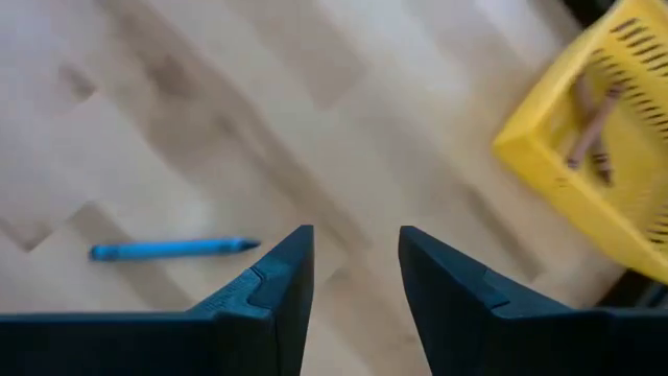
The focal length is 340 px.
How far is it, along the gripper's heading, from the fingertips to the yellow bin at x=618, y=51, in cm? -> around 13.9 centimetres
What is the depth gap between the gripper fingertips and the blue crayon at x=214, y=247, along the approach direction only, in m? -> around 0.075 metres
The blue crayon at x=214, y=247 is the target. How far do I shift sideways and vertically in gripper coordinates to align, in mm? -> left 79 millimetres, down 45 millimetres
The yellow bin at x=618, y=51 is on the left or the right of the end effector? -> right
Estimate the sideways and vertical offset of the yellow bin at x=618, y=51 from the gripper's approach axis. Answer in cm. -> right 17.2 centimetres, up 6.1 centimetres
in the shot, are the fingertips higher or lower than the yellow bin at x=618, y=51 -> lower
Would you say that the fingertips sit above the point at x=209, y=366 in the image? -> yes
